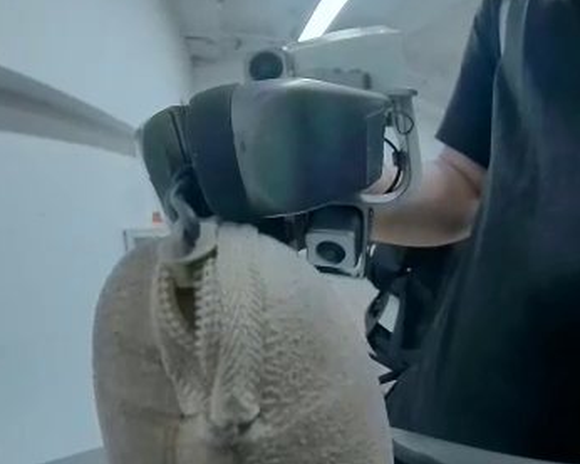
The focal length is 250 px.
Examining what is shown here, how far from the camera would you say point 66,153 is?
1.092m

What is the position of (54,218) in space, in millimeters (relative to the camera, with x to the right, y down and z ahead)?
(-1131, -142, 983)

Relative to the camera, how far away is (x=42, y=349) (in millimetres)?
740

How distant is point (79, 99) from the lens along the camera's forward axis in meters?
0.977

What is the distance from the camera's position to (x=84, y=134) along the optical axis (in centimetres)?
127.1

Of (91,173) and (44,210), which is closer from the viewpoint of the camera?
(44,210)

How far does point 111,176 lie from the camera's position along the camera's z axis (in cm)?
165.4

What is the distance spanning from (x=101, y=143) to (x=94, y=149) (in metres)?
0.114

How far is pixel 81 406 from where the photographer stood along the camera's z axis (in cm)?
88.5

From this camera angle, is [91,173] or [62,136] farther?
[91,173]

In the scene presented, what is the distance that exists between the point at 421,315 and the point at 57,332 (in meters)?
1.683

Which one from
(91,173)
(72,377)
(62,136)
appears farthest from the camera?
(91,173)

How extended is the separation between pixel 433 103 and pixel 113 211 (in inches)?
171.82

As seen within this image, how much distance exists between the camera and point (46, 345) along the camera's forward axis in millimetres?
767

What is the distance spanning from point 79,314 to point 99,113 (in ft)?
3.779

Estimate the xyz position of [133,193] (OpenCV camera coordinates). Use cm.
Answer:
(-136.3, -40.4, 207.5)

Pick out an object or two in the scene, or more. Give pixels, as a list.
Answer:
- upright glasses case (242, 446)

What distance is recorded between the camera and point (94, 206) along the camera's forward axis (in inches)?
55.26
